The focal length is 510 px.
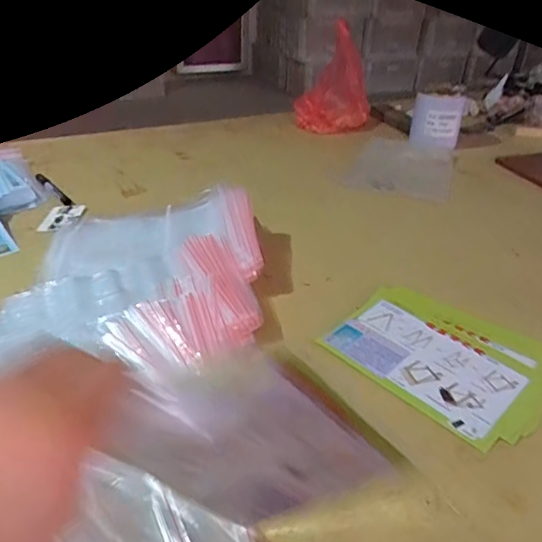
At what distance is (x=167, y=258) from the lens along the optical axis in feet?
2.15

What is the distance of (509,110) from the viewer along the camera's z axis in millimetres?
1387

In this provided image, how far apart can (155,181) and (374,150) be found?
444 mm

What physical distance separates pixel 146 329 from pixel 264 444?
0.28 metres

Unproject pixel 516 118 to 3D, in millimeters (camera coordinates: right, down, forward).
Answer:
(662, -411, 1382)

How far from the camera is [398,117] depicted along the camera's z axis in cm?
133.9

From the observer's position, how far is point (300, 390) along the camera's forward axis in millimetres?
279

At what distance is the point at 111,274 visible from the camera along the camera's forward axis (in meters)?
0.64

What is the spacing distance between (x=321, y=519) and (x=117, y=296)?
33.9 centimetres

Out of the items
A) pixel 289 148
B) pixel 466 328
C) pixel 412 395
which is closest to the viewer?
pixel 412 395

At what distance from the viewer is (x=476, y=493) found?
0.43 meters

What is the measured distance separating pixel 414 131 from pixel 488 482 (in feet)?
2.89

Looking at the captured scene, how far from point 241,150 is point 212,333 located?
2.042 feet

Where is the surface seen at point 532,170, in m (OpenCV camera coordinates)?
(0.551, -0.211, 1.078)

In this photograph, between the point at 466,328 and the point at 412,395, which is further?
the point at 466,328

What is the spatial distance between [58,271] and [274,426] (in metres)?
0.46

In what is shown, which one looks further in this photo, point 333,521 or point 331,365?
point 331,365

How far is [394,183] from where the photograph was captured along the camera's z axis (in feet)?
3.20

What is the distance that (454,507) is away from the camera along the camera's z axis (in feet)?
1.38

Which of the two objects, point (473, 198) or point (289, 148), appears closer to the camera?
point (473, 198)

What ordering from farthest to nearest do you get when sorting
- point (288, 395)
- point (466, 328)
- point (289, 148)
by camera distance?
point (289, 148), point (466, 328), point (288, 395)

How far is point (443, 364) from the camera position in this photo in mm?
555

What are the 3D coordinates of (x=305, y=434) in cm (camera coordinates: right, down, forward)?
(2.0, 9.6, 30.1)
